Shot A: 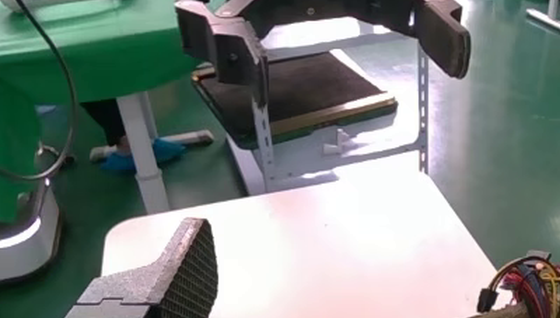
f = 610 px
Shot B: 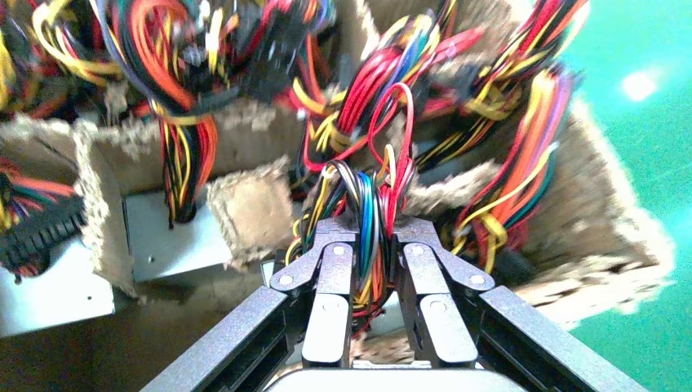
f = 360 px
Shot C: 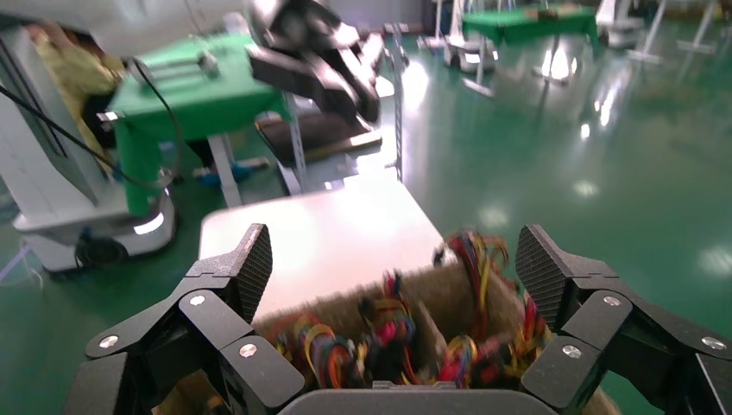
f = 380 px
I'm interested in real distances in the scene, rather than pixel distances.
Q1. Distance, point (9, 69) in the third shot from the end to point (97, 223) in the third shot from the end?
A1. Around 108 cm.

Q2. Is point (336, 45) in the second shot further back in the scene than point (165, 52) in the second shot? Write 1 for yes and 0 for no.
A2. 1

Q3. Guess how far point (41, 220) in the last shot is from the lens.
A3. Estimated at 178 cm.

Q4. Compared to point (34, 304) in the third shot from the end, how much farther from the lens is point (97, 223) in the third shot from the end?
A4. 37 cm behind.

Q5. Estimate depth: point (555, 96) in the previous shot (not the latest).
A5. 17 cm, roughly.

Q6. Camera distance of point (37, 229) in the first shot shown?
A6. About 213 cm from the camera.

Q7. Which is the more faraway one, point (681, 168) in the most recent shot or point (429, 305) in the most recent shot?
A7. Probably point (681, 168) in the most recent shot.

